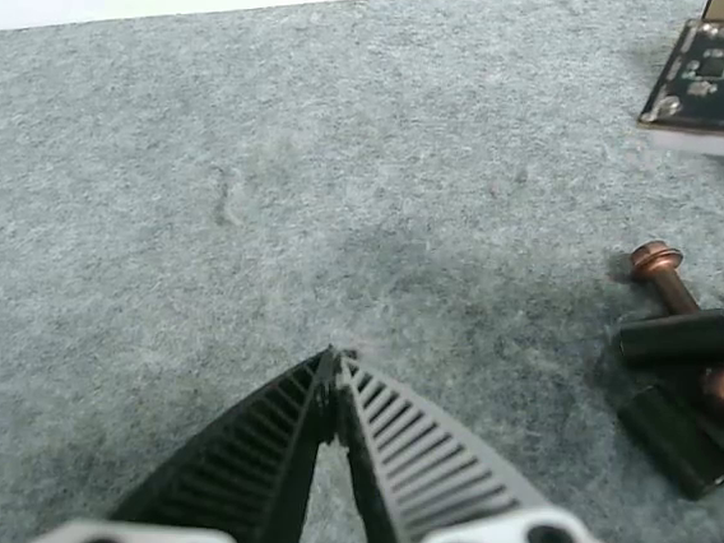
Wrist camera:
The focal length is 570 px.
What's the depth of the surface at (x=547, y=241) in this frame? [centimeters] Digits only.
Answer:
25.0
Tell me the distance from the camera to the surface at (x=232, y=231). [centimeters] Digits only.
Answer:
27.2
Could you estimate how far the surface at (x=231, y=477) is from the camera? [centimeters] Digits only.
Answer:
9.0
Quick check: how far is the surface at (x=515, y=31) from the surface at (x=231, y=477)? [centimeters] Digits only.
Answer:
35.0
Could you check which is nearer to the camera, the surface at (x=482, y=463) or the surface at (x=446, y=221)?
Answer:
surface at (x=482, y=463)
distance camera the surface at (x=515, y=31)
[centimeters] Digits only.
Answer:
36.4
